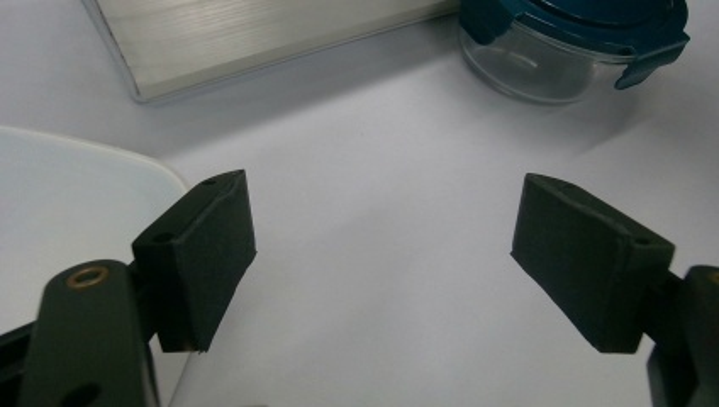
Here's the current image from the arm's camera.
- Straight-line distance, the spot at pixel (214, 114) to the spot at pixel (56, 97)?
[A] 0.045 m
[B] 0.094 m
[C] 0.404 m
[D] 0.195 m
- [B] 0.094 m
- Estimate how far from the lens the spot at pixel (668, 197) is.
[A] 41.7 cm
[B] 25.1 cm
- [B] 25.1 cm
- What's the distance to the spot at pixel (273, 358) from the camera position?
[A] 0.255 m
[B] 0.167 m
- [B] 0.167 m
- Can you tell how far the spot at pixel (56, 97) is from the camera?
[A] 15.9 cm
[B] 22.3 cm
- [B] 22.3 cm
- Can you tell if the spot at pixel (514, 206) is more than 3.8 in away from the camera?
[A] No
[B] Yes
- [B] Yes
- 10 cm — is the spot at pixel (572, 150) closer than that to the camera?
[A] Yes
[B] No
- [B] No
